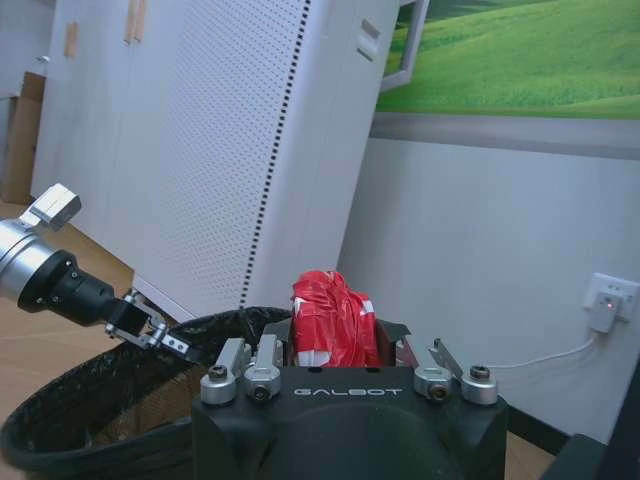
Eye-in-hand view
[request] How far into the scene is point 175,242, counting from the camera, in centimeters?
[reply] 104.7 centimeters
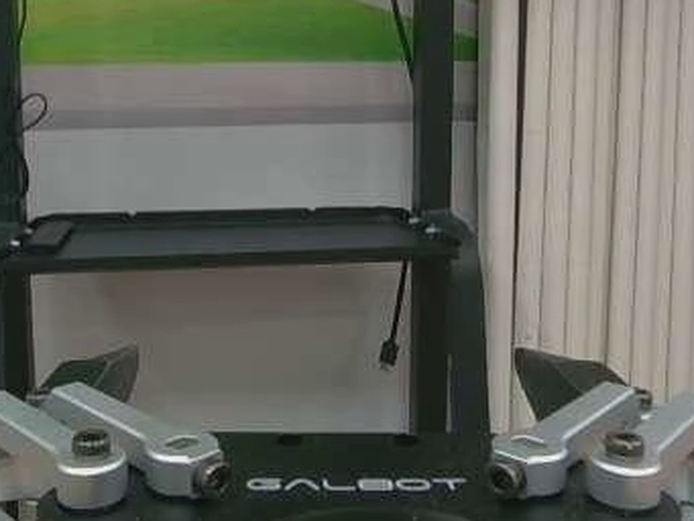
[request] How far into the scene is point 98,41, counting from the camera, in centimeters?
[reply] 97.6 centimeters
